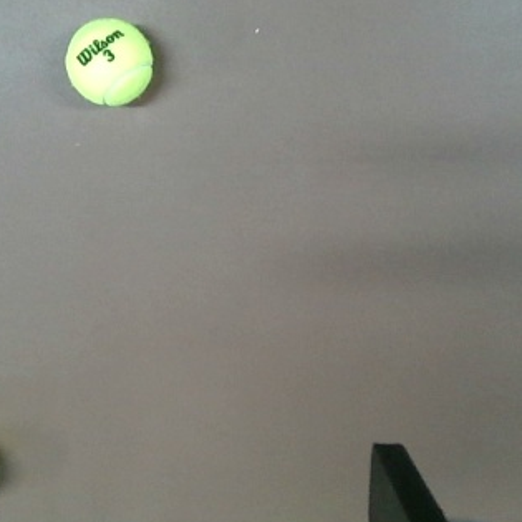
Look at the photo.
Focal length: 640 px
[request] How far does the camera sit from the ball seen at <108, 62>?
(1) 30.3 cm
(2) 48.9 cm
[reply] (2) 48.9 cm
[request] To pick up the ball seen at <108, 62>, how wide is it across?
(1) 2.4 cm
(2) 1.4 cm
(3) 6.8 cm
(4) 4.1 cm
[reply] (3) 6.8 cm
